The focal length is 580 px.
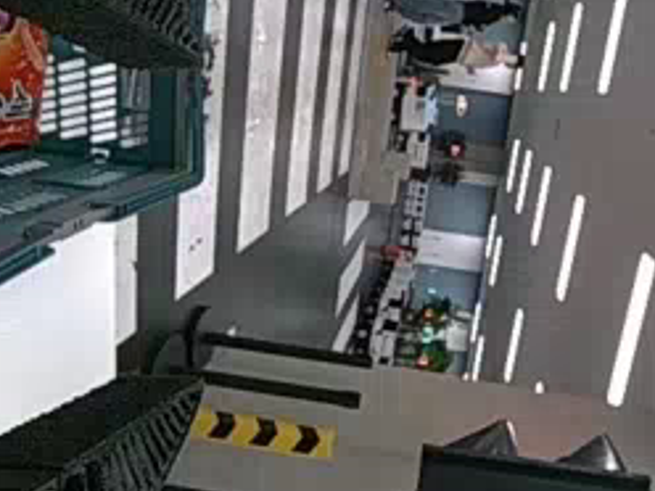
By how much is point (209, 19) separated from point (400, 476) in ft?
7.037

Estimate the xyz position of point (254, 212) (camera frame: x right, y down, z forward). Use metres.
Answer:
(-0.424, -0.203, 3.568)

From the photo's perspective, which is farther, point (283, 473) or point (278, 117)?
point (278, 117)

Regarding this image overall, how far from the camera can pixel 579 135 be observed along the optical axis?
6665 millimetres

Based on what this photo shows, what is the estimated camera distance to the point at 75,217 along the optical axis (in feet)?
1.191

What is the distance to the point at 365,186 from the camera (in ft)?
22.345

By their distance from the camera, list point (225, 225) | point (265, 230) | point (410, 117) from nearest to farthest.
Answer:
point (225, 225), point (265, 230), point (410, 117)

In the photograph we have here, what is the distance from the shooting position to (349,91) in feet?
19.343

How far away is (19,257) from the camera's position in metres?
0.315

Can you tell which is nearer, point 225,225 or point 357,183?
point 225,225

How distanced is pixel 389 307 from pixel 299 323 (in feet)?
17.129

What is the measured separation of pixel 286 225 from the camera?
170.64 inches

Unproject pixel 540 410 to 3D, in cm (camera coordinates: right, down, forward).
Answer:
(111.6, 87.1, 291.0)

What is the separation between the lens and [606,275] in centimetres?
490.4

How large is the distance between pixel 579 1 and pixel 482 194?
4893mm

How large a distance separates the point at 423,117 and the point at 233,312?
6.403 metres

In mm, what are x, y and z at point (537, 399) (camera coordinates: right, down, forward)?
(1147, 848, 3029)

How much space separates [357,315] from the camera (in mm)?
9512

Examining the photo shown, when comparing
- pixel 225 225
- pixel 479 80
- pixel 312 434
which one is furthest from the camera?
pixel 479 80

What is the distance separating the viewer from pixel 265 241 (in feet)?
12.840

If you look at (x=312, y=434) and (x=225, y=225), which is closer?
(x=312, y=434)

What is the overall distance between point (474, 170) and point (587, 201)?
6.027 m

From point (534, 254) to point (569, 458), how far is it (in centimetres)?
679.9
